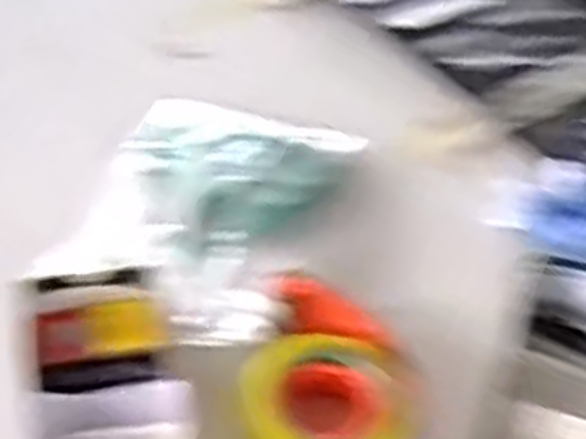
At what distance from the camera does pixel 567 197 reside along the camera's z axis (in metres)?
0.981

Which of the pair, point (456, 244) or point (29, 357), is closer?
point (29, 357)

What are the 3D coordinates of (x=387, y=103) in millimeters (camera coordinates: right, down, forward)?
(93, -115, 1093)

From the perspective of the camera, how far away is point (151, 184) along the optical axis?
3.145ft

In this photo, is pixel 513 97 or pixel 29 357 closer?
pixel 29 357

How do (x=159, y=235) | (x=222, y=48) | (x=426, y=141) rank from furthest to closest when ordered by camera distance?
(x=222, y=48) > (x=426, y=141) > (x=159, y=235)

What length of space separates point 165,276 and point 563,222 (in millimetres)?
355

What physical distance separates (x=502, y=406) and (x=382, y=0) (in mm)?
593

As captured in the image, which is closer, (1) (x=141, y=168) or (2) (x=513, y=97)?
(1) (x=141, y=168)

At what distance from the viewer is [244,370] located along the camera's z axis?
786 mm

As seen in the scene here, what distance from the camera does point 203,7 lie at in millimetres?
1190

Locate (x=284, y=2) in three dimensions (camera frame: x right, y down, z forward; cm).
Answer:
(-1.0, -24.3, 121.9)

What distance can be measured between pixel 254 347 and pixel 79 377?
0.128 meters

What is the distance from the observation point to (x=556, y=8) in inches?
48.19

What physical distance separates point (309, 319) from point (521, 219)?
25.1 cm

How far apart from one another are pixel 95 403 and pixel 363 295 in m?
0.245

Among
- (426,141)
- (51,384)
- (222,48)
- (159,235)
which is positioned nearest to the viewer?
(51,384)

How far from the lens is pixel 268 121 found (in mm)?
1044

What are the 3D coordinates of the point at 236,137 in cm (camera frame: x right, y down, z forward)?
(-5.3, -7.7, 100.8)

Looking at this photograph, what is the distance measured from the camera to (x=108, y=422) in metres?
0.746

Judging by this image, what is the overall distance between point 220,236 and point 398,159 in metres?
0.192

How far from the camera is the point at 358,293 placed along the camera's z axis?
88.8cm

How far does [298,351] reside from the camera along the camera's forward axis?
0.788m
